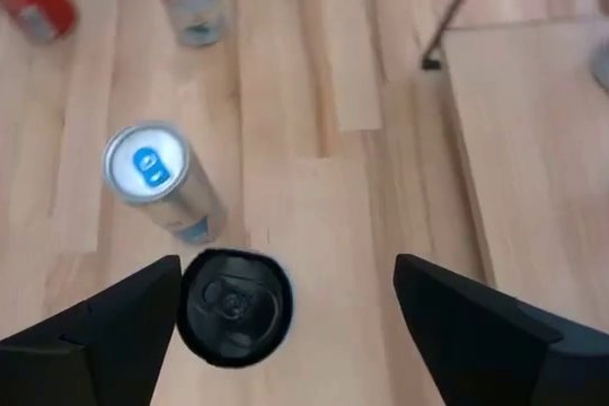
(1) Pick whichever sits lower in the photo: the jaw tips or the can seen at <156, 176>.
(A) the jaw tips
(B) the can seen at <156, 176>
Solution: A
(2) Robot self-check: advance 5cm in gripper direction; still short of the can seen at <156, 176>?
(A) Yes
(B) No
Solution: A
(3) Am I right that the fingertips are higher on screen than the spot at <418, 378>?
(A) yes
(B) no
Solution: A
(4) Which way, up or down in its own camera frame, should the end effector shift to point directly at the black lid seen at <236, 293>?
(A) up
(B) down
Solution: B
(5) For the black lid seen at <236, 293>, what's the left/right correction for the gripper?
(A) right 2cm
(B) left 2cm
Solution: B
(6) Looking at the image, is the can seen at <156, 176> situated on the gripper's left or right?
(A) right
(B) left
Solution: B
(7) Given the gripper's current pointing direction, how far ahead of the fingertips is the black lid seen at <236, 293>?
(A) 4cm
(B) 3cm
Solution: A
